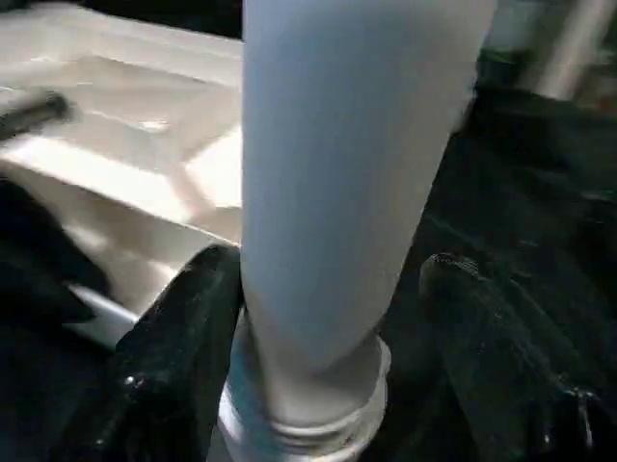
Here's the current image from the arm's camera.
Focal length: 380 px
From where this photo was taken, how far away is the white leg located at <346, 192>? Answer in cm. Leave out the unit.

6.2

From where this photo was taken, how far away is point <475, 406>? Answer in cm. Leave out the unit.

7.5

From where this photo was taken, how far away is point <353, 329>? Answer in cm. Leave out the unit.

8.1

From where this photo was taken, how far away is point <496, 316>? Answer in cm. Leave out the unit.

7.2

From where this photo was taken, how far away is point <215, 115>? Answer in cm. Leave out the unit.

32.3

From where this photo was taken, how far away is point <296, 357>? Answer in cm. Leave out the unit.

8.5

